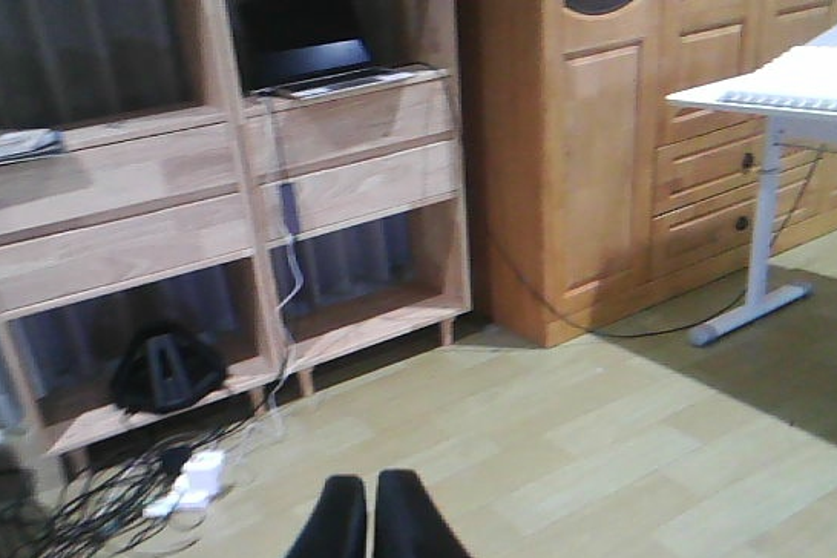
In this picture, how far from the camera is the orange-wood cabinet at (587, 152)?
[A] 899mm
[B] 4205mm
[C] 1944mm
C
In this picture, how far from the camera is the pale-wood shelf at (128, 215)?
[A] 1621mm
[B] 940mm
A
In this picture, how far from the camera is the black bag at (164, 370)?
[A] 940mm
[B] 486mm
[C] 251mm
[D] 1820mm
D
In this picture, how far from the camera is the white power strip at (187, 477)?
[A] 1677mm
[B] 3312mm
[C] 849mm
A
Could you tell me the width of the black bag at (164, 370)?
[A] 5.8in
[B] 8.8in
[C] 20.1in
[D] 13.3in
B
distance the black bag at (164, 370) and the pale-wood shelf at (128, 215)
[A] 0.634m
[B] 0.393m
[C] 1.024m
B
